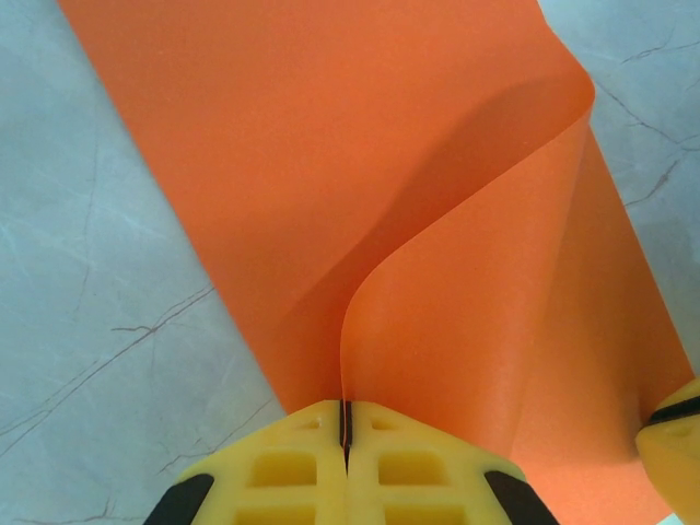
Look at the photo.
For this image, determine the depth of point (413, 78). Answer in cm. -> approximately 9 centimetres
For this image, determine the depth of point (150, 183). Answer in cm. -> approximately 9 centimetres
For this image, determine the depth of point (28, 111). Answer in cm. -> approximately 8 centimetres
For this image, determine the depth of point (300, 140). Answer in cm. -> approximately 9 centimetres
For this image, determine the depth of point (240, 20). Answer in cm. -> approximately 9 centimetres
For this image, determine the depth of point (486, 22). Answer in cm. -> approximately 10 centimetres
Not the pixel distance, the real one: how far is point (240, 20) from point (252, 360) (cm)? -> approximately 7 centimetres
